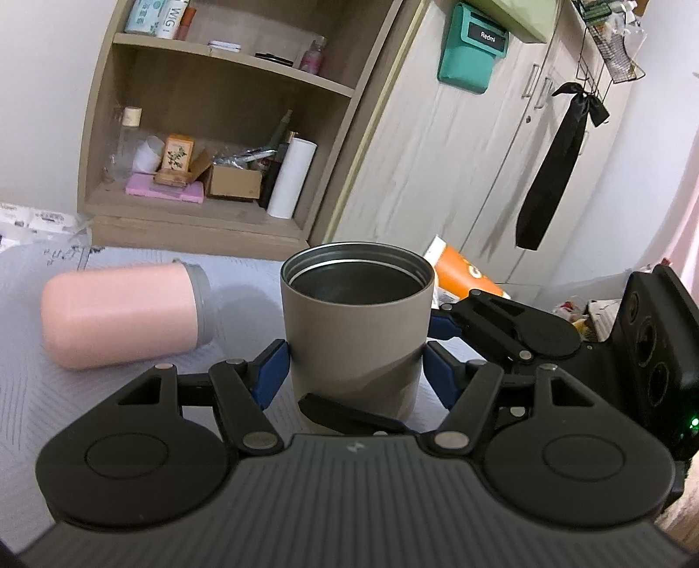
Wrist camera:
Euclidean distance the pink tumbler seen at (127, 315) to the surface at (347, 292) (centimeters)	12.6
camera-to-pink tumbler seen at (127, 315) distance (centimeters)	14.9
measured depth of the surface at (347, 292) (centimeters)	17.0
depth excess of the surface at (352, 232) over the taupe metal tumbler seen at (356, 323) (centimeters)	53.6
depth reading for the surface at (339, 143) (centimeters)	59.7
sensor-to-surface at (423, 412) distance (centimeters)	24.0
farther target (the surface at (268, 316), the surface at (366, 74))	surface at (366, 74)
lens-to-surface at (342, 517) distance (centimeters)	4.1
